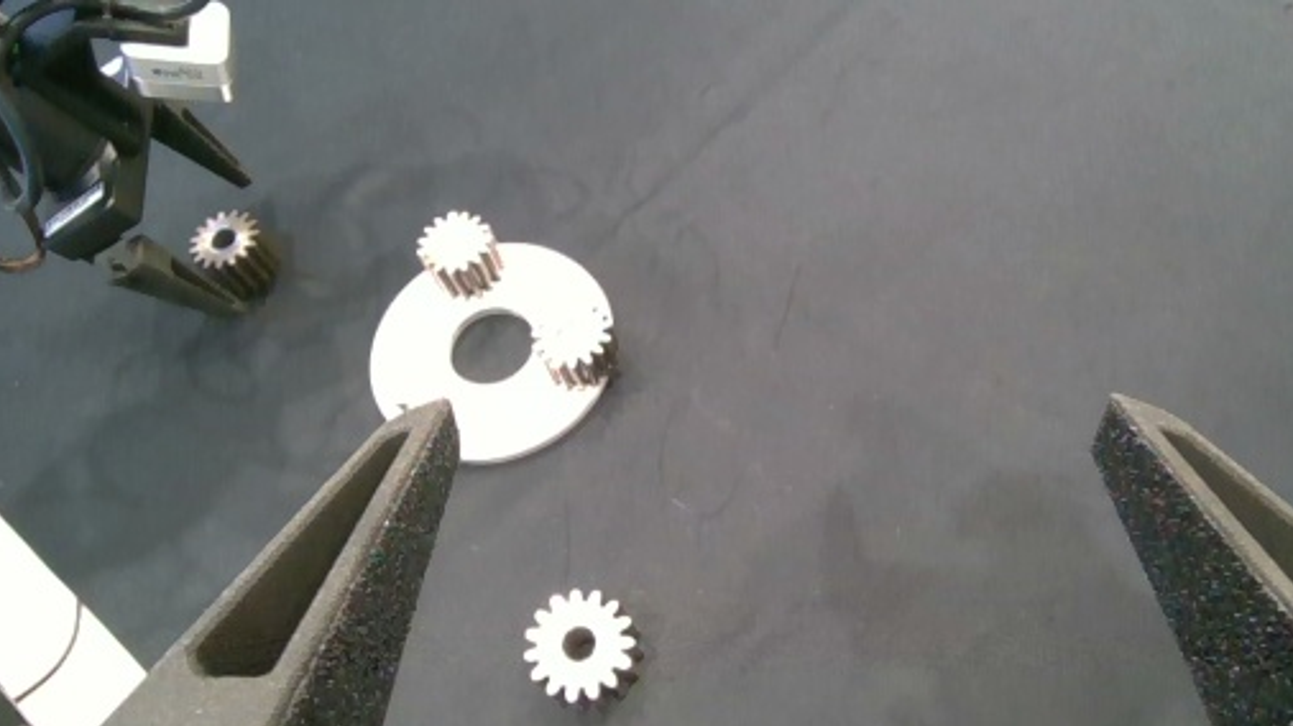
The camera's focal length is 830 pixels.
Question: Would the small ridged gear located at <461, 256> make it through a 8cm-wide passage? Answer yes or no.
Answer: yes

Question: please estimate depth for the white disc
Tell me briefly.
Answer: I'd estimate 44.9cm.

